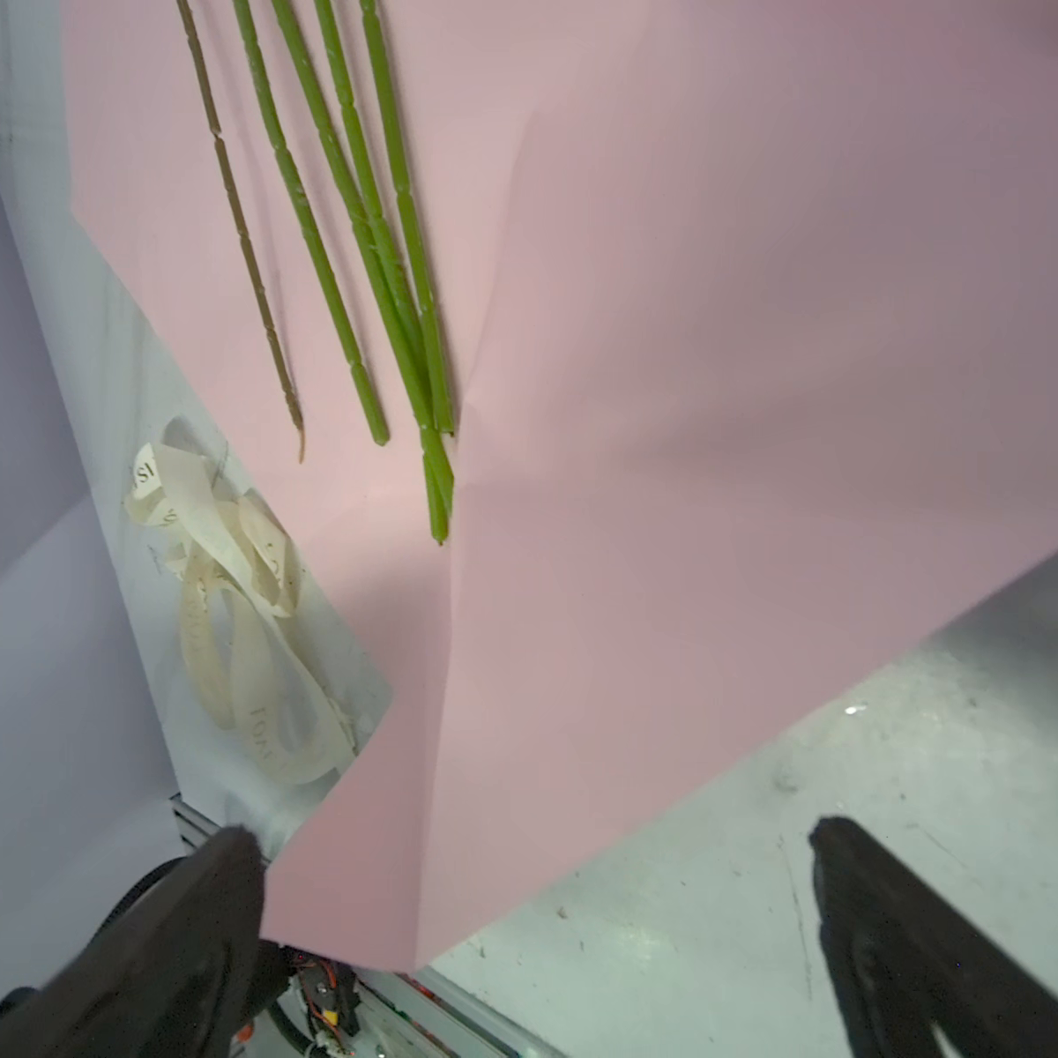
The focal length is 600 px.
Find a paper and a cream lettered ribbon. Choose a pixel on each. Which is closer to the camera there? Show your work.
Paper: at (882, 273), depth ≈ 11.0 cm
Cream lettered ribbon: at (230, 556), depth ≈ 34.1 cm
Comparison: 11.0 < 34.1
Answer: paper
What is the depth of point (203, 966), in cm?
8.0
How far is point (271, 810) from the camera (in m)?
0.432
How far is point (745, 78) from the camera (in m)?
0.118
